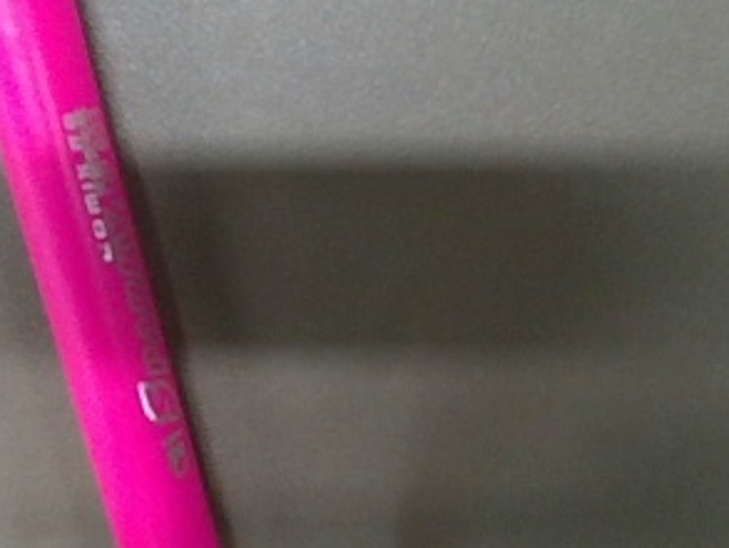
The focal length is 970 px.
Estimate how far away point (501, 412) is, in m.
0.15
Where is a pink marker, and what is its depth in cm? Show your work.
Position in the image: (93, 310)
Edge pixels: (64, 374), (168, 346)
Size in pixels = √((168 - 64)² + (374 - 346)²) = 108 px
Actual size ≈ 1.6 cm
Distance = focal length · actual size / size in pixels = 970 · 1.6 / 108 = 14.4 cm
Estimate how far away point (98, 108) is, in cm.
13.7
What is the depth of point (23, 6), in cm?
12.8
